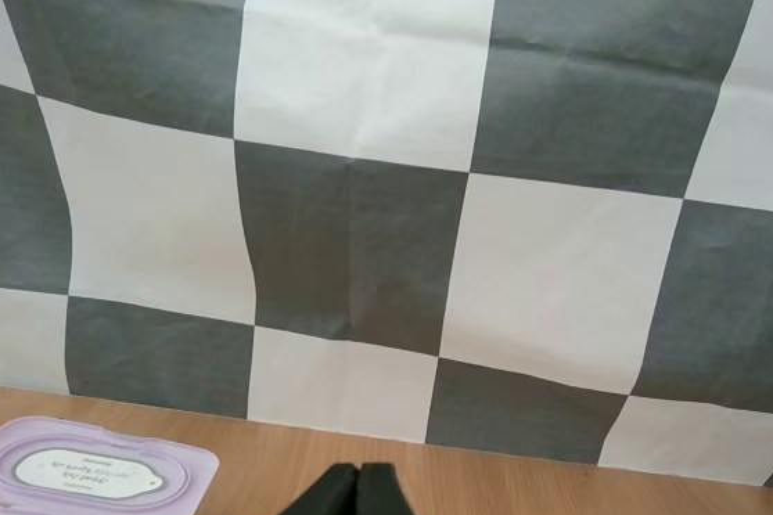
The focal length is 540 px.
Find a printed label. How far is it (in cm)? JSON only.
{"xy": [65, 470], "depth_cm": 26.5}
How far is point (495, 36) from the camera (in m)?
0.339
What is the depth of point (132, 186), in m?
0.397
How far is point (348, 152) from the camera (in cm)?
36.0
